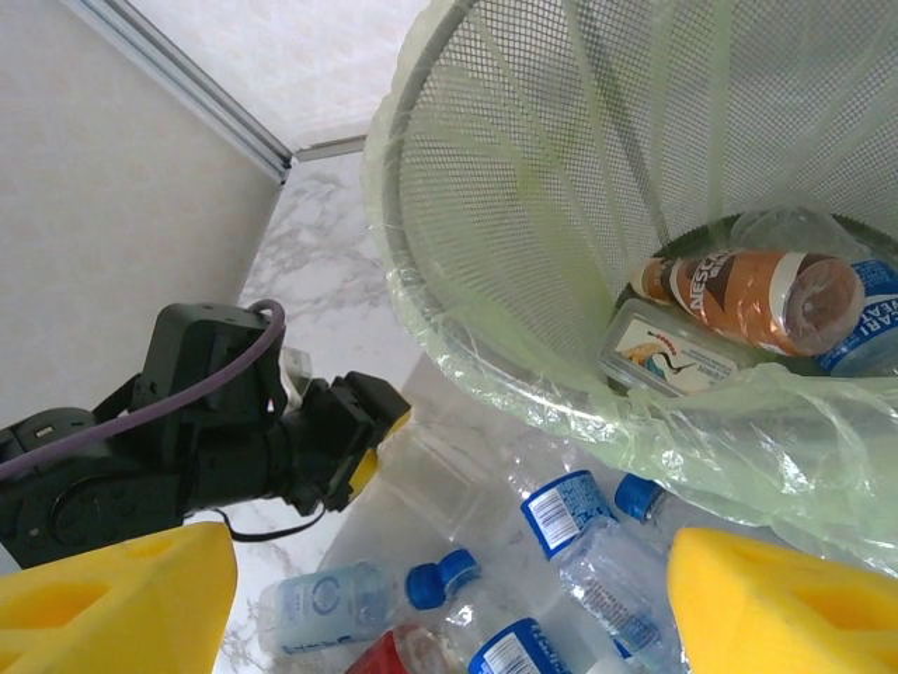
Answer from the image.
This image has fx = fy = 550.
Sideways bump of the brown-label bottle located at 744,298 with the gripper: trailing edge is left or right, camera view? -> left
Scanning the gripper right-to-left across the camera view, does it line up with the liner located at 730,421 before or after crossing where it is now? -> before
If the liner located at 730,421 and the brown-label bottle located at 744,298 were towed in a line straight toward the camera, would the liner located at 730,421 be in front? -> yes
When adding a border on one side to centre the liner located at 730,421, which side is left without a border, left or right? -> left
